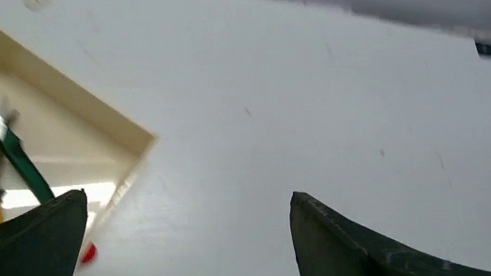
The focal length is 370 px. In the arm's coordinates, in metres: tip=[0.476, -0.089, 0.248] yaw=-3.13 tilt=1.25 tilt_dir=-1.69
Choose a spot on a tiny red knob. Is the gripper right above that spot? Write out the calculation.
Tiny red knob: at (87, 253)
Going straight down, the gripper lands at: (109, 250)
Offset right in the picture ≈ -0.022 m
Offset up in the picture ≈ -0.007 m
Picture right, in the arm's axes = (cos(yaw), sin(yaw)) = (cos(-3.13), sin(-3.13)) = (-1.000, -0.012)
Picture up, in the arm's axes = (-sin(yaw), cos(yaw)) = (0.012, -1.000)
Move = offset right × picture right + offset up × picture up = -0.022 × (-1.000, -0.012) + (-0.007) × (0.012, -1.000) = (0.022, 0.007) m
New position = tip + move = (0.476, -0.089) + (0.022, 0.007) = (0.498, -0.082) m
Distance to move = √(0.022² + 0.007²) = 0.023 m
Lined up (within 0.02 m)? 0.023 ≥ 0.02, so no
